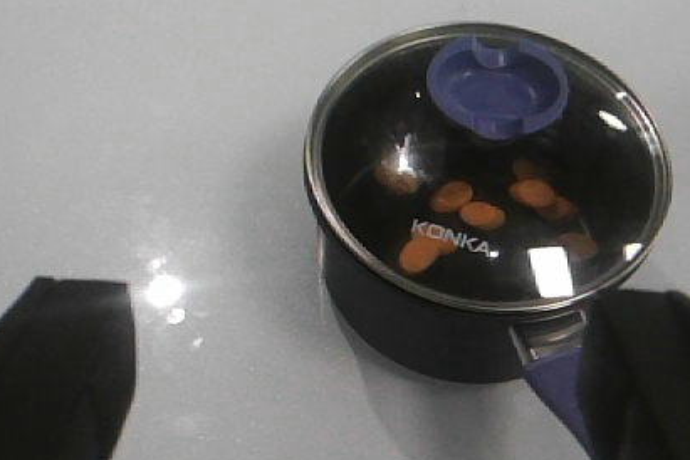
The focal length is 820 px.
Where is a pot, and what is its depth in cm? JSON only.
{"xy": [549, 193], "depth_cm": 38.3}
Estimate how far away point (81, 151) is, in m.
0.506
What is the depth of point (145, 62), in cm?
55.3
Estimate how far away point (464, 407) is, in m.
0.410
